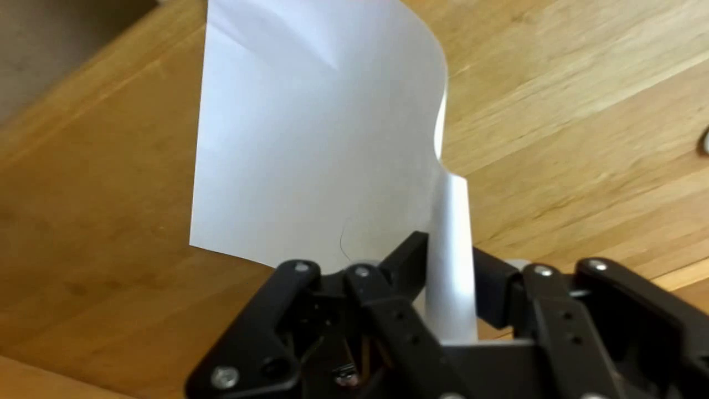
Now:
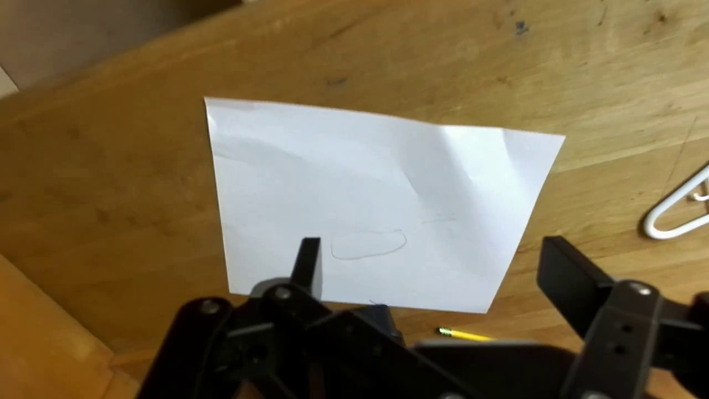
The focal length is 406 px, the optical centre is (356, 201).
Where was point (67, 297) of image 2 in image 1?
[76, 369]
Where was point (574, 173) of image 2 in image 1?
[619, 106]
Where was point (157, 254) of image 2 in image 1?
[154, 308]
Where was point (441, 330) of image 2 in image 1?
hidden
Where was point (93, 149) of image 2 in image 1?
[33, 226]
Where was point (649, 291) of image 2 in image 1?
on the gripper
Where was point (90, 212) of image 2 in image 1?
[62, 289]
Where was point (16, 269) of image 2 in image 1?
[8, 359]
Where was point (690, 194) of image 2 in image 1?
out of view
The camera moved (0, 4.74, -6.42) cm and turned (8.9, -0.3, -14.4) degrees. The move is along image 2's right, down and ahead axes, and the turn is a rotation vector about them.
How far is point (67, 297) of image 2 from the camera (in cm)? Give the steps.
Same point in image 1: (76, 369)
Lens distortion: small
Without the rotation = (76, 369) rotated by (-8.9, 0.3, 14.4) degrees = (18, 364)
Shift in y = 364 - 297 = 67 px
Pixels from centre = 364 - 201 = 163 px
Depth = (focal length · move down - pixels from centre · move ahead) / shift = (406 · 4.74 - 163 · (-6.42)) / 67 = (1924.44 - (-1046.46)) / 67 = 2970.9 / 67 = 44.3 cm
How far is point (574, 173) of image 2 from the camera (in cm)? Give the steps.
Same point in image 1: (619, 106)
Lens distortion: small
Without the rotation = (619, 106) rotated by (-8.9, 0.3, 14.4) degrees = (626, 237)
Shift in y = 237 - 173 = 64 px
Pixels from centre = 237 - 201 = 36 px
Depth = (focal length · move down - pixels from centre · move ahead) / shift = (406 · 4.74 - 36 · (-6.42)) / 64 = (1924.44 - (-231.12)) / 64 = 2155.56 / 64 = 33.7 cm
